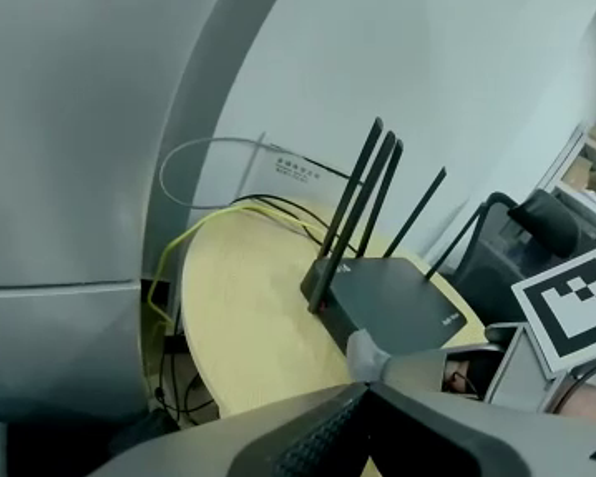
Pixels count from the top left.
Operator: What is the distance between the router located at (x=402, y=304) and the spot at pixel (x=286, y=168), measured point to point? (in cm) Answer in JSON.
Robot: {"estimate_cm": 40.9}
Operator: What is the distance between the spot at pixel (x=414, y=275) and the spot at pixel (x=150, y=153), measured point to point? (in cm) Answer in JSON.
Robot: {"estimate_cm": 41.1}
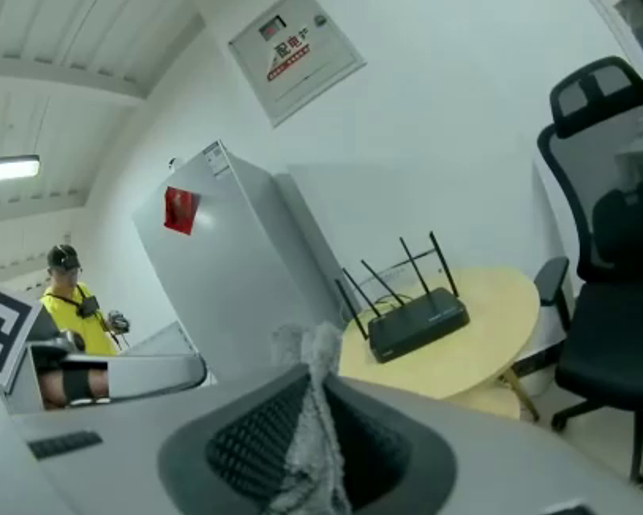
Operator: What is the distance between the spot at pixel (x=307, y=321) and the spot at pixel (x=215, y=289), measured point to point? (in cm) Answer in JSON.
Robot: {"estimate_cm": 35.7}
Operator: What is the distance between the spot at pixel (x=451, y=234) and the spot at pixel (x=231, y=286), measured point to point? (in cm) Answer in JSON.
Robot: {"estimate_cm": 87.2}
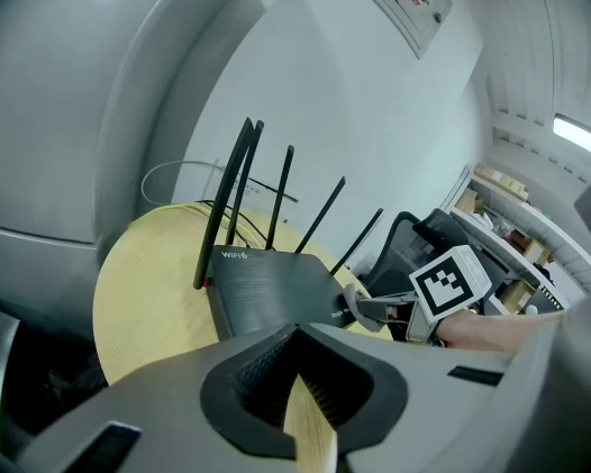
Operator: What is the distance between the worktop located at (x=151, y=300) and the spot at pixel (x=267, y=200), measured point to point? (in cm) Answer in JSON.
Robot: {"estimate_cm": 45.7}
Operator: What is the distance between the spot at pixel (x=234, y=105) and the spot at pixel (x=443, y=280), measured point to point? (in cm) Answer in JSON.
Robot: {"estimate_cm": 58.4}
